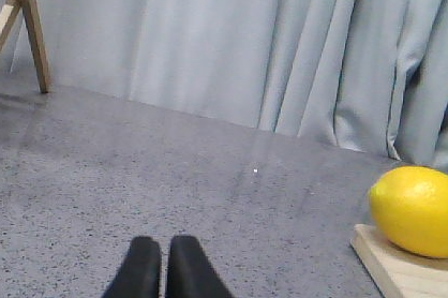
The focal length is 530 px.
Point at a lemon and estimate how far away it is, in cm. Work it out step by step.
Location: (430, 214)
Edges: (407, 250), (445, 174)
Apparent span = √((445 - 407)² + (250 - 174)²) = 85 px
True span ≈ 6.2 cm
Distance from the camera = focal length × true span / apparent span = 530 × 6.2 / 85 = 38.7 cm
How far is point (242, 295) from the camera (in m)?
0.335
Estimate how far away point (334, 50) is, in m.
0.727
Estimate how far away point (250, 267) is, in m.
0.372
